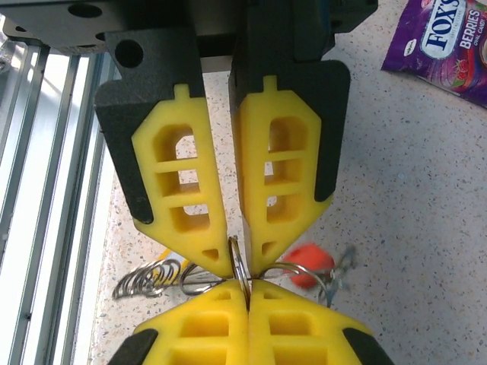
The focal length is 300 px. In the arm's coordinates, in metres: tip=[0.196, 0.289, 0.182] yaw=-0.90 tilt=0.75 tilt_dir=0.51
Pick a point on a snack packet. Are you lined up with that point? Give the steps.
Snack packet: pixel (445, 41)
Going straight down, the gripper lands at: (219, 279)
Offset right in the image ≈ 0.240 m
Offset up in the image ≈ 0.244 m
Image right, in the arm's axes = (cos(yaw), sin(yaw)) = (cos(-0.90), sin(-0.90)) = (0.622, -0.783)
Image up, in the arm's axes = (-sin(yaw), cos(yaw)) = (0.783, 0.622)
Move = offset right * image right + offset up * image up = 0.240 * (0.622, -0.783) + 0.244 * (0.783, 0.622) = (0.340, -0.036) m
Goal = tip + move = (0.196, 0.289) + (0.340, -0.036) = (0.536, 0.253) m
Length of the move = sqrt(0.340^2 + (-0.036)^2) = 0.342 m
Lined up (within 0.02 m)? 0.342 >= 0.02, so no
